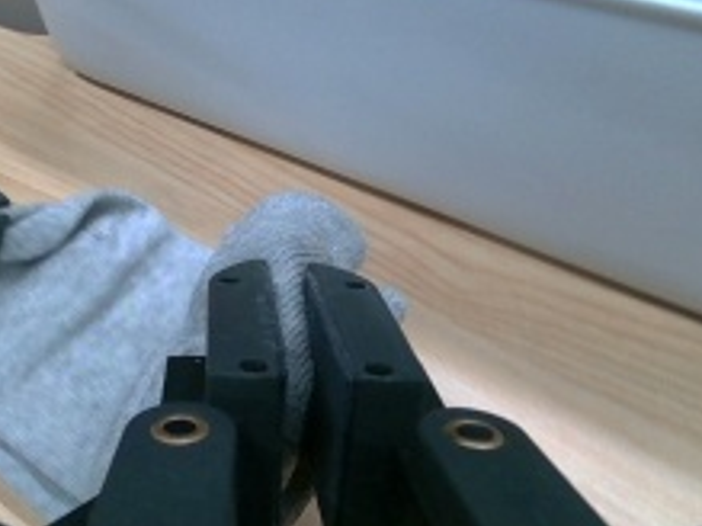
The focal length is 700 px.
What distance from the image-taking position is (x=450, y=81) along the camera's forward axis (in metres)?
0.17

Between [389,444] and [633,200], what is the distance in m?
0.12

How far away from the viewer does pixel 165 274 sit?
7.14 inches

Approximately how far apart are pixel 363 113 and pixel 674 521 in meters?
0.12

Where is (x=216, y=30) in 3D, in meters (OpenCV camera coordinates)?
(-0.039, -0.067, 0.201)

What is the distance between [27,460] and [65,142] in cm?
12.4

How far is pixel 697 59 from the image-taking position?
0.471ft

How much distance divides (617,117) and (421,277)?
63 mm

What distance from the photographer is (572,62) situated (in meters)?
0.16

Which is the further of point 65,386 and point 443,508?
point 65,386

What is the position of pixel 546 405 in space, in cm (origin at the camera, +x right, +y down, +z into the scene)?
(4.5, 3.4, 17.4)

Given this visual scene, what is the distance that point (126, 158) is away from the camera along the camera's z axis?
228 millimetres

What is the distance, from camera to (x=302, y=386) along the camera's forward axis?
9.0 centimetres

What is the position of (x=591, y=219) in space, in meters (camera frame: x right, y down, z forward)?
(0.057, -0.010, 0.184)

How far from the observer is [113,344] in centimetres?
16.6

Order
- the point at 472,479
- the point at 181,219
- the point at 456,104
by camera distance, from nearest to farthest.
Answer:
the point at 472,479 → the point at 456,104 → the point at 181,219

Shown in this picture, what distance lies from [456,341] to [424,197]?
4.5cm

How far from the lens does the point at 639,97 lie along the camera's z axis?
15.5 centimetres

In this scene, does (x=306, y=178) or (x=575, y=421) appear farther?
(x=306, y=178)

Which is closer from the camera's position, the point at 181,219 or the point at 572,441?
the point at 572,441

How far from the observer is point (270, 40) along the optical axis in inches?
7.60

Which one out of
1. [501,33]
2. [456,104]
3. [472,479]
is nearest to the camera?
[472,479]
